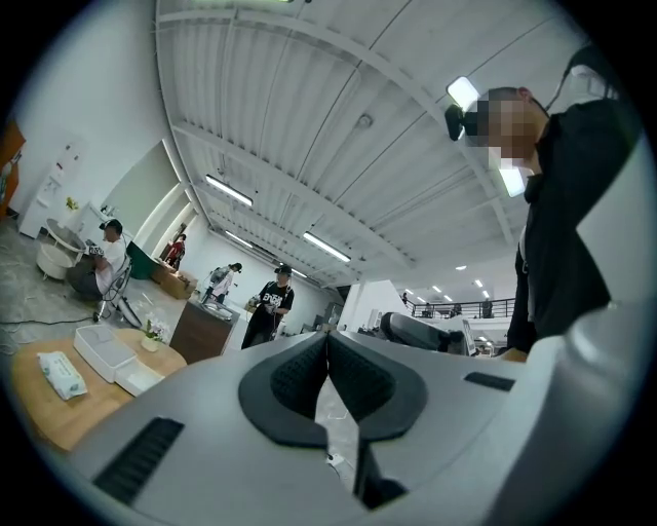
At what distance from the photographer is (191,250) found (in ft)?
15.59

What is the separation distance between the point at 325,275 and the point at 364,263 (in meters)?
2.04

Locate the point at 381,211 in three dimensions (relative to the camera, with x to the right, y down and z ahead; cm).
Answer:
(91.8, -75.3, 243.2)

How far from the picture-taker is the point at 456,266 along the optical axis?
279.7 cm

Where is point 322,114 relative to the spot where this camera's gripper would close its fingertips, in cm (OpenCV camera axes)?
(-4.3, -166.5, 128.1)

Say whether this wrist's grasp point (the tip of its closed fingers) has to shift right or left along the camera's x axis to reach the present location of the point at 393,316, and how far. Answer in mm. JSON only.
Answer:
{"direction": "right", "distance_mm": 75}

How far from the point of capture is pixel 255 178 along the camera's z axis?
278.5 cm

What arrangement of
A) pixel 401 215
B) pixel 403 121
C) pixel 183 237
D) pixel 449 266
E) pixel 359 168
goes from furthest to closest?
1. pixel 183 237
2. pixel 449 266
3. pixel 401 215
4. pixel 359 168
5. pixel 403 121

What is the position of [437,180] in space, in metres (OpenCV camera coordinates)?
(1.384, -0.944, 1.559)

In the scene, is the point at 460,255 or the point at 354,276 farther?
the point at 354,276

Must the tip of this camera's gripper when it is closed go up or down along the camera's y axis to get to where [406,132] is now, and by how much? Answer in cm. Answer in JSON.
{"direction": "up", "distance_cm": 136.1}

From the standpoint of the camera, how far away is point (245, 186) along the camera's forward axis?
3.13m

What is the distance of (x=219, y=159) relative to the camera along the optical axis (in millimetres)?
2552

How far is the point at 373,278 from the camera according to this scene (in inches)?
171.43

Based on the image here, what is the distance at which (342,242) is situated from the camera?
3.82 metres

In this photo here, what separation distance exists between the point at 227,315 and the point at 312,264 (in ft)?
14.39

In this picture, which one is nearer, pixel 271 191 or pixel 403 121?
pixel 403 121

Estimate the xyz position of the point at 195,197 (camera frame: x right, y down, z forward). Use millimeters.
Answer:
(-4306, -1941, 4042)

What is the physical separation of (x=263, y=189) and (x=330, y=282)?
398.3cm

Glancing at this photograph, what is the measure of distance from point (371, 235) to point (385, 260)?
1183 mm

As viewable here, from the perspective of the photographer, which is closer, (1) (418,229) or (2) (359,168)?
(2) (359,168)

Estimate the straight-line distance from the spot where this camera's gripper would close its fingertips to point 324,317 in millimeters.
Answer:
6016

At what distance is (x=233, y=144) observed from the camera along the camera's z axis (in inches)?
82.96

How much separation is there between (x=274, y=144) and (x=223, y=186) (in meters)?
1.61

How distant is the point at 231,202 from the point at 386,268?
4627 millimetres

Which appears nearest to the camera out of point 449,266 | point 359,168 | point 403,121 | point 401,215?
point 403,121

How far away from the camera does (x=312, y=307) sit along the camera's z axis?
5.87 metres
